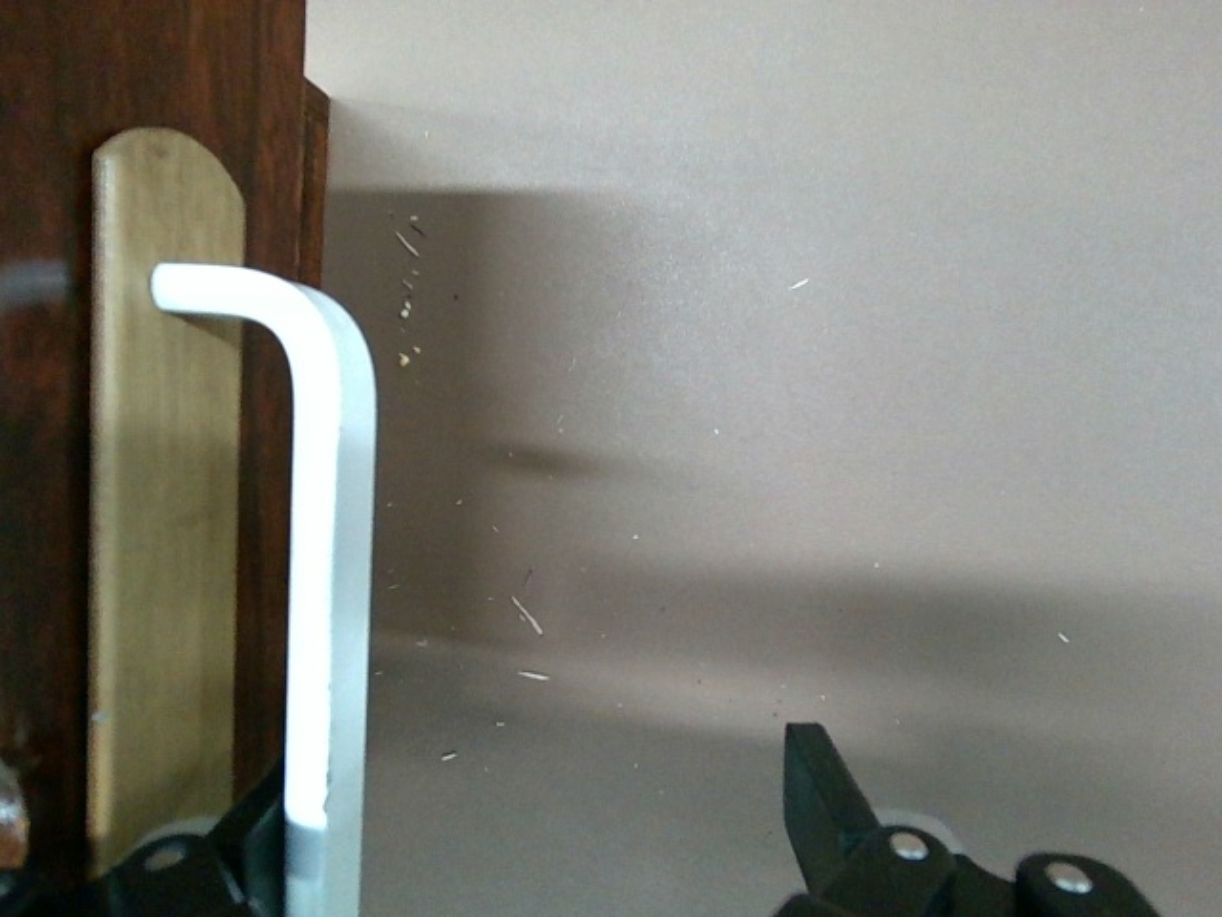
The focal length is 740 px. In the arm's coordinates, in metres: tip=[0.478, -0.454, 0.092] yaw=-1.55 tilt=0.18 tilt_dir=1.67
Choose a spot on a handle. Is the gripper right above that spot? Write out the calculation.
Handle: at (331, 574)
Where the gripper would land: (639, 612)
Error right in the picture ≈ -0.021 m
Error up in the picture ≈ 0.052 m
Picture right, in the arm's axes = (cos(yaw), sin(yaw)) = (cos(-1.55), sin(-1.55)) = (0.021, -1.000)
Picture up, in the arm's axes = (-sin(yaw), cos(yaw)) = (1.000, 0.021)
Move = error right × picture right + error up × picture up = -0.021 × (0.021, -1.000) + 0.052 × (1.000, 0.021) = (0.052, 0.022) m
Goal = tip + move = (0.478, -0.454) + (0.052, 0.022) = (0.530, -0.432) m
Distance to move = √(0.052² + 0.022²) = 0.056 m
Lined up (within 0.02 m)? 0.056 ≥ 0.02, so no
